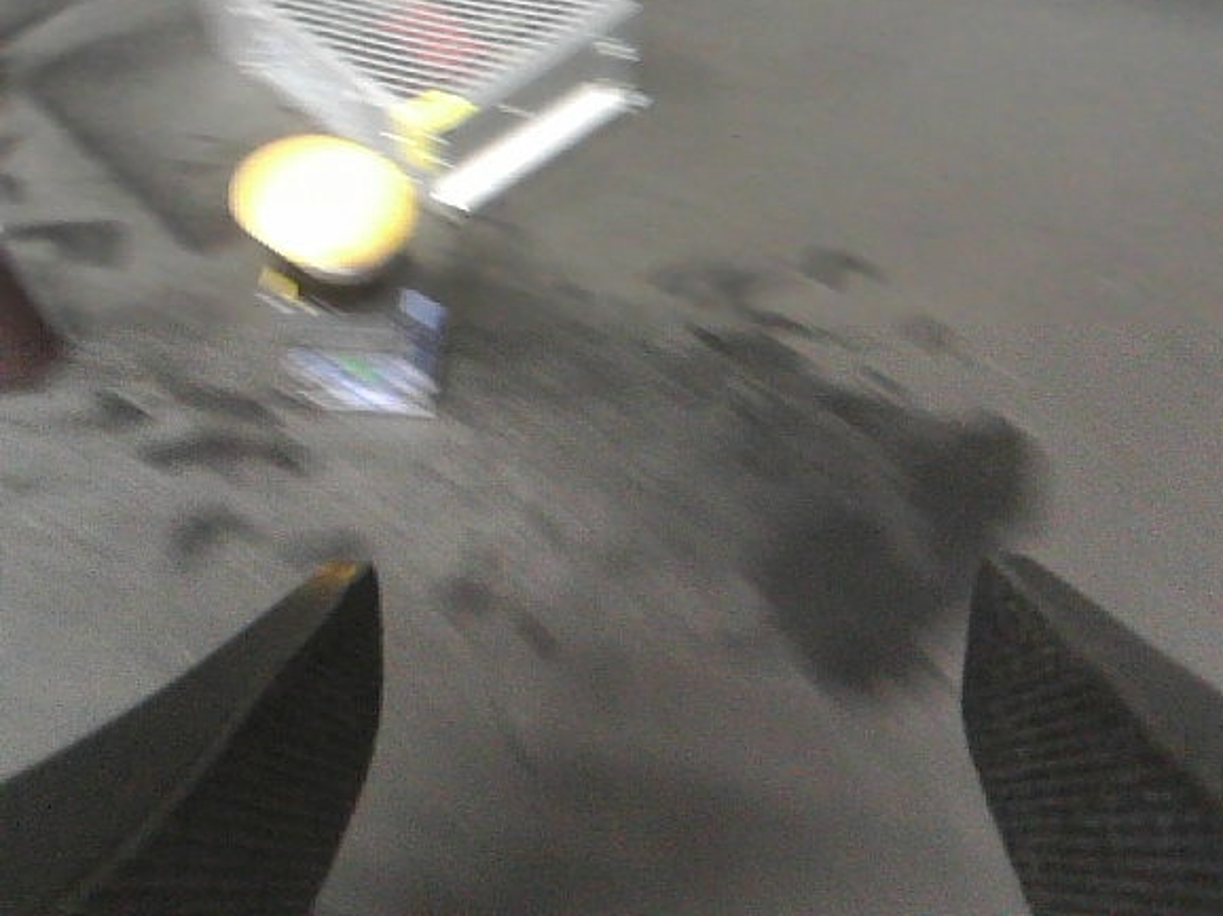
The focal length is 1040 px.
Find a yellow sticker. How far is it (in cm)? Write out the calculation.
Pixel: (434, 113)
Endpoints: (403, 152), (445, 94)
Apparent size = √((445 - 403)² + (152 - 94)²) = 72 px
Real size ≈ 2.4 cm
Depth = focal length · real size / apparent size = 1040 · 2.4 / 72 = 34.7 cm
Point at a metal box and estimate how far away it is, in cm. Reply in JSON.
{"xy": [415, 26], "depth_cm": 36.5}
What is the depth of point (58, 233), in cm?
34.7
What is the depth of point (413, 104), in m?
0.342
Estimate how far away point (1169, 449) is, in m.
0.328
